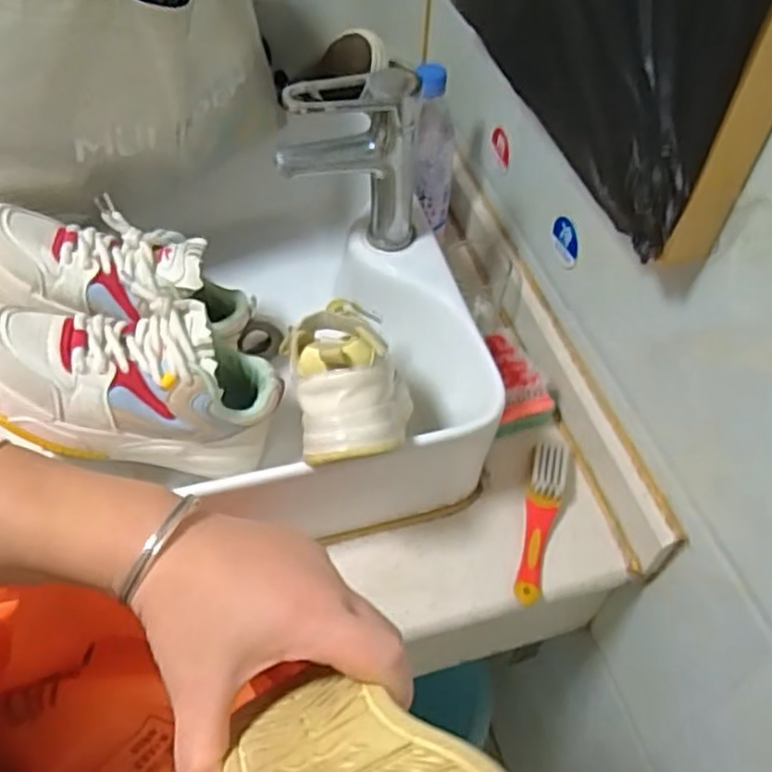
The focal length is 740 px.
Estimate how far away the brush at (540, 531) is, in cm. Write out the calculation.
Opposite edges: (554, 440), (526, 605)
Actual size across the line of sight ≈ 15.2 cm
Size in pixels = √((554 − 526)² + (605 − 440)²) = 167 px
Depth = focal length × actual size ÷ size in pixels = 740 × 15.2 ÷ 167 = 67.4 cm
